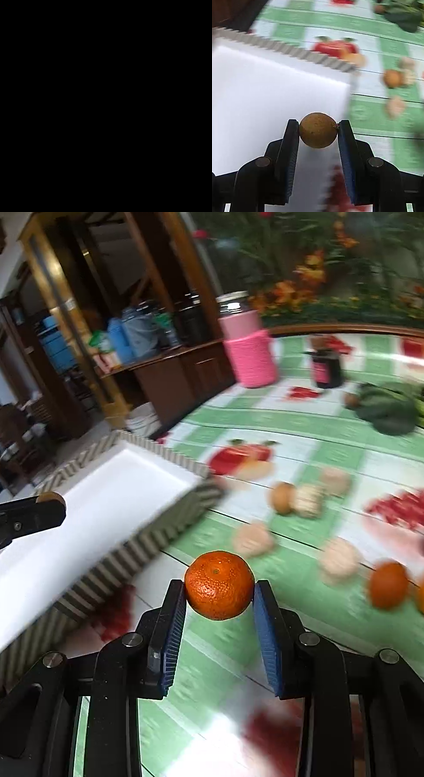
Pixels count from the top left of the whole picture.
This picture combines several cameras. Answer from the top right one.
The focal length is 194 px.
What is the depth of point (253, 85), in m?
0.248
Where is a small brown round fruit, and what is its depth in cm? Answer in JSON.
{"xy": [318, 130], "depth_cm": 11.9}
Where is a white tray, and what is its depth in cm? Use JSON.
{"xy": [220, 120], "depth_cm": 20.9}
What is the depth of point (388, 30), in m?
0.369
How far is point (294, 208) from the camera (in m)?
0.160
